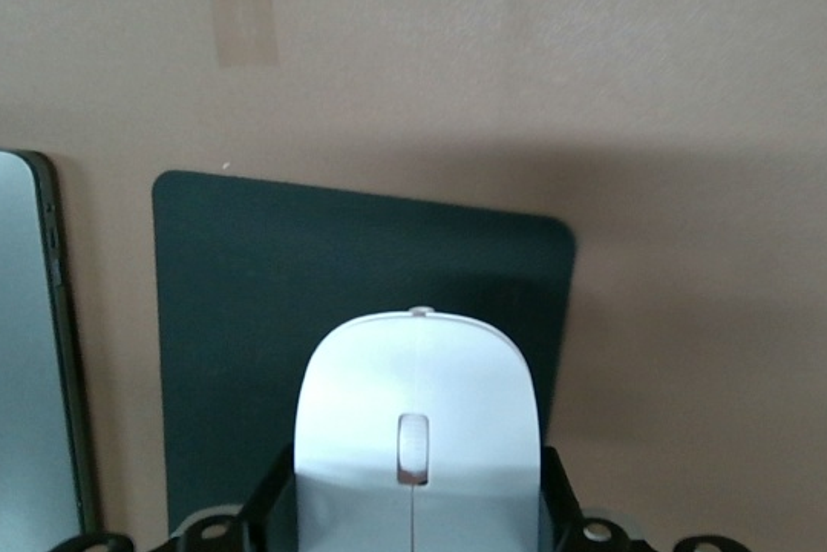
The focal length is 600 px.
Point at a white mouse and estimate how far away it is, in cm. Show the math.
Pixel: (417, 466)
Endpoints: (294, 460), (539, 460)
Size in pixels = 539 - 294 = 245 px
True size ≈ 5.7 cm
Depth = focal length * true size / size in pixels = 600 * 5.7 / 245 = 14.0 cm
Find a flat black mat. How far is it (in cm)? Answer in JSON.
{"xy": [270, 290], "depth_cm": 23.2}
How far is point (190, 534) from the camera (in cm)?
11.3
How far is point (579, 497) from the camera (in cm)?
23.6
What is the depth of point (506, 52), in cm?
19.7
